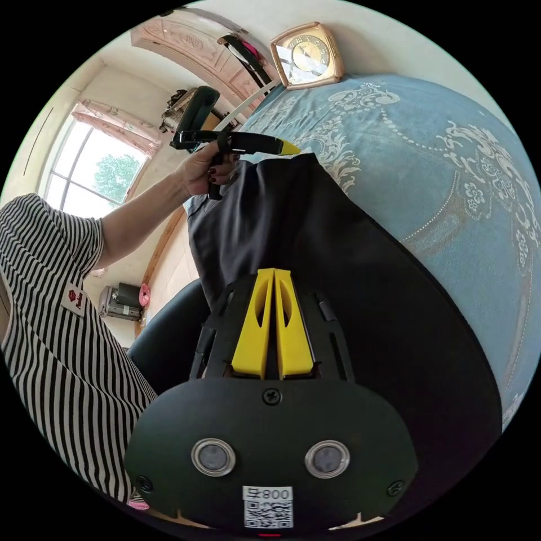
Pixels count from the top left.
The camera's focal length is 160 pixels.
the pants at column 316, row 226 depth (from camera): 17.8 centimeters
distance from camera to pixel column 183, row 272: 155.6 centimeters
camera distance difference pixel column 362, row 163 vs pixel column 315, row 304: 8.9 centimeters
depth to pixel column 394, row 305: 11.8 centimeters
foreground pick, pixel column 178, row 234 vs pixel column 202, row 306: pixel column 202, row 306
